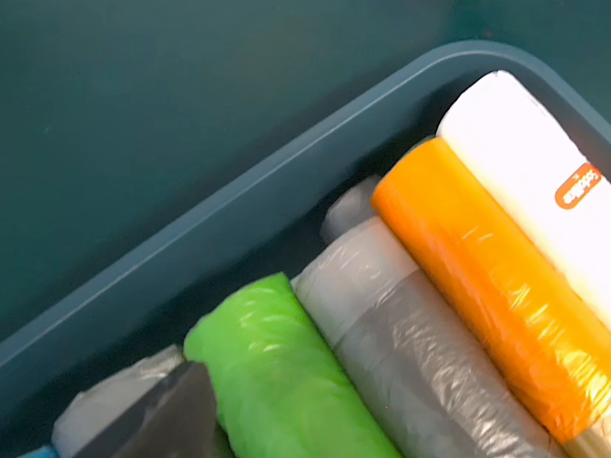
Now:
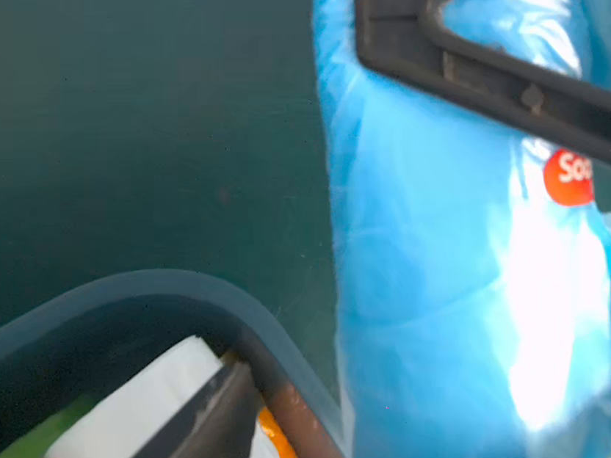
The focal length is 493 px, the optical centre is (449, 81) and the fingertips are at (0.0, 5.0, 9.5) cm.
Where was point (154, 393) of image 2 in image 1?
[491, 101]
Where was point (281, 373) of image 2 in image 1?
[563, 104]
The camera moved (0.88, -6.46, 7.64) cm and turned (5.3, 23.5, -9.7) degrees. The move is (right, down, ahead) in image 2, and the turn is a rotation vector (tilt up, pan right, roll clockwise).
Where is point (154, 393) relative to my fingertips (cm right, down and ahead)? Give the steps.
In image 1: (491, 101)
Lens distortion: small
Corrected for the turn = (491, 101) rotated by (-5.3, -23.5, 9.7) degrees = (275, 139)
Disparity in y = 139 - 393 = -254 px
Pixels from centre = 139 - 81 = 58 px
Depth = (focal length * move down - pixels from centre * move ahead) / disparity = (493 * (-6.46) - 58 * 7.64) / (-254) = (-3184.78 - 443.12) / (-254) = -3627.9 / (-254) = 14.3 cm
Right of the camera ≈ -8.6 cm
Down from the camera ≈ 8.4 cm
From the fingertips = (right, down, depth) - fingertips = (-8.6, 8.4, 14.3) - (0.0, 5.0, 9.5) = (-8.6, 3.4, 4.8) cm
Between the fingers? no
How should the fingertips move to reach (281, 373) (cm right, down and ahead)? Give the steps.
In image 1: (563, 104)
Lens distortion: small, but non-square pixels can throw off triangulation
Depth by eye ≈ 16.6 cm
Right of the camera ≈ -5.6 cm
Down from the camera ≈ 9.2 cm
From the fingertips = (right, down, depth) - fingertips = (-5.6, 9.2, 16.6) - (0.0, 5.0, 9.5) = (-5.6, 4.2, 7.1) cm
Between the fingers? no
